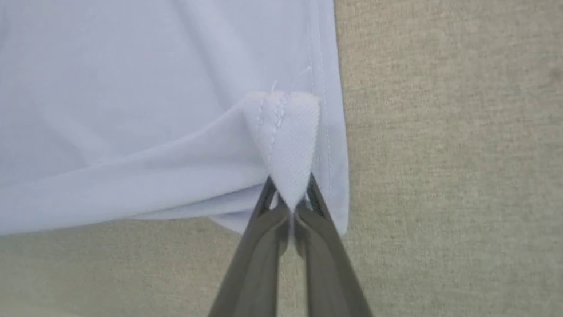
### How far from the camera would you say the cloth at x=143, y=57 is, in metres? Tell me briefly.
The camera is separated from the cloth at x=143, y=57 by 0.214 metres.

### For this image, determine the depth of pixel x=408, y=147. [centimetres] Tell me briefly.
Pixel x=408, y=147 is at a depth of 14.7 centimetres.

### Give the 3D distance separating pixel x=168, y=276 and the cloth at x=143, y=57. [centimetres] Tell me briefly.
The vector from pixel x=168, y=276 to the cloth at x=143, y=57 has a length of 16.9 centimetres.

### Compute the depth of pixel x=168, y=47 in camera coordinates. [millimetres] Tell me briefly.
The distance between the lens and pixel x=168, y=47 is 206 millimetres.

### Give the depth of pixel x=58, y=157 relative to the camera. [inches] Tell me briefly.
Along the camera's viewing axis, pixel x=58, y=157 is 9.1 inches out.

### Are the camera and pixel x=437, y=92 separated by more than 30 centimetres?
no

